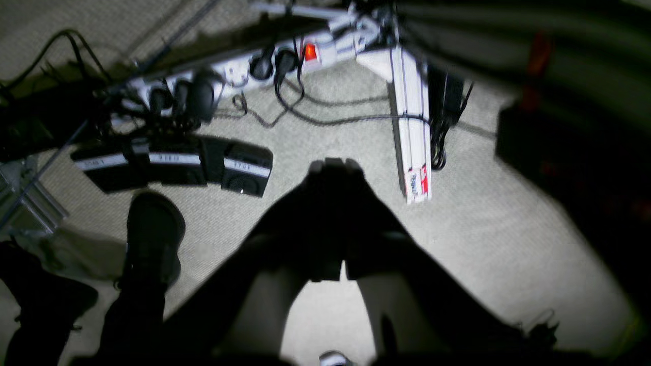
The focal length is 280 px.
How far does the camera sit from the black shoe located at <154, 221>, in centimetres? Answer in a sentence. The depth of the black shoe located at <154, 221> is 56.2 cm.
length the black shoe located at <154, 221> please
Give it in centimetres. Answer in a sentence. The longest visible dimension of the black shoe located at <154, 221> is 18.5 cm.
